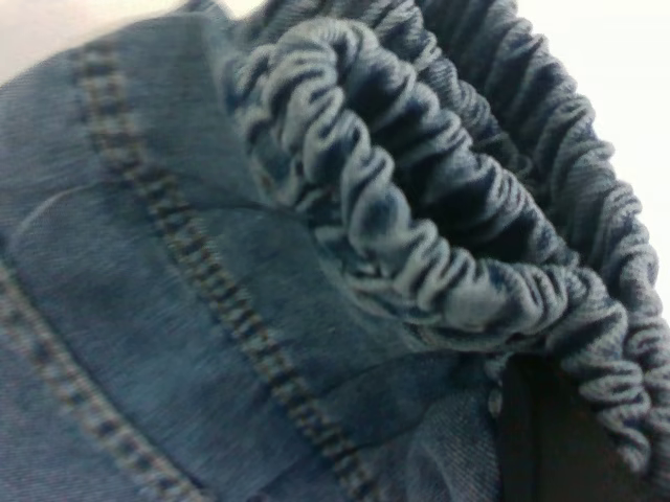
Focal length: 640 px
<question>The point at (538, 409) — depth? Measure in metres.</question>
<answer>0.104</answer>
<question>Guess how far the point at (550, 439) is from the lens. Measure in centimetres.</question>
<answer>9.5</answer>
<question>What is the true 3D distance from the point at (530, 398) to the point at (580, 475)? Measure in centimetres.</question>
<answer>2.2</answer>
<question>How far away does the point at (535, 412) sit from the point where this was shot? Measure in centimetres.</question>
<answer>10.4</answer>
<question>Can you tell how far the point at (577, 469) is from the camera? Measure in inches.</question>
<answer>3.5</answer>
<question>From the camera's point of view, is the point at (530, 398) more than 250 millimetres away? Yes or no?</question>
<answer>No</answer>
